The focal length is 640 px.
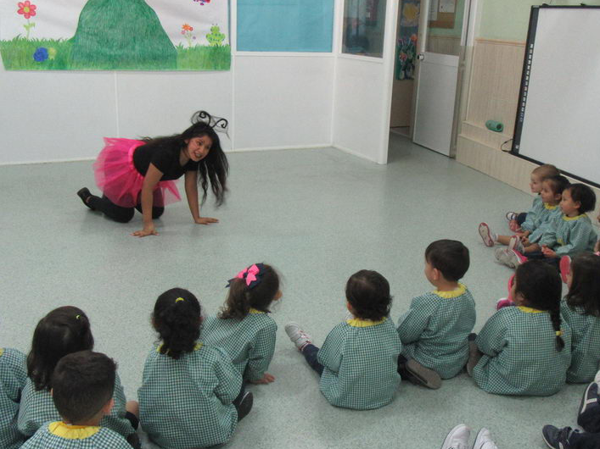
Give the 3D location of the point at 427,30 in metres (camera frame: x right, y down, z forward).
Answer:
(1.29, -1.97, 6.38)

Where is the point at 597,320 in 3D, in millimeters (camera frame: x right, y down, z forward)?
(1068, 346, 2276)

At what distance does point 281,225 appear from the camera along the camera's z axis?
4057 millimetres

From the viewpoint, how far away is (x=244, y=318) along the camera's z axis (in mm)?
2120

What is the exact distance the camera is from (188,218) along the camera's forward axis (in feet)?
13.7

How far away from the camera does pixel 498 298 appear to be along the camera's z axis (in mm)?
3117

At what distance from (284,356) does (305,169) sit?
10.4 feet

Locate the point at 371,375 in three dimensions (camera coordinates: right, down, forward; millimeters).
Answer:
(237, 503, 2118)

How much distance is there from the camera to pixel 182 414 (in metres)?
1.84

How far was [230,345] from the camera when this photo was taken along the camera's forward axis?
2116 millimetres

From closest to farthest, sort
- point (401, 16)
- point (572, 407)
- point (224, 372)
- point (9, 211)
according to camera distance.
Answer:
point (224, 372) < point (572, 407) < point (9, 211) < point (401, 16)

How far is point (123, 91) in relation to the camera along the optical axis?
5.50 m

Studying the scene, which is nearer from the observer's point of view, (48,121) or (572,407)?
(572,407)

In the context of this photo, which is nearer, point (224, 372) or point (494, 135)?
point (224, 372)

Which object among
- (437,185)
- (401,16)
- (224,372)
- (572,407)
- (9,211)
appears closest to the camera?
(224,372)

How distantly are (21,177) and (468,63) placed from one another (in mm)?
3961

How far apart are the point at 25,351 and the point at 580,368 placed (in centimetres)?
211

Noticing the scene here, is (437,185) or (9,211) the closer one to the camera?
(9,211)

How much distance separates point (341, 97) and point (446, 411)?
445 centimetres

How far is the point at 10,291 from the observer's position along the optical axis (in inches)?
118

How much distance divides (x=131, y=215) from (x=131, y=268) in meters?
0.81

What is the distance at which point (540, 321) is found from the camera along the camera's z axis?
7.10 feet

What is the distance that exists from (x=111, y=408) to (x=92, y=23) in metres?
4.29
